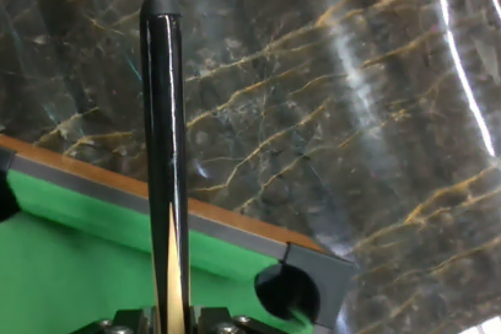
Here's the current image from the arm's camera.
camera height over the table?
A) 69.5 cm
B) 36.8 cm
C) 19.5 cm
B
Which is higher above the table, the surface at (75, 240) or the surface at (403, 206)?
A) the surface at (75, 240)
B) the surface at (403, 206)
A
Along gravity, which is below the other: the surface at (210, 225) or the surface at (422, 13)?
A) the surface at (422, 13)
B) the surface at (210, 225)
A
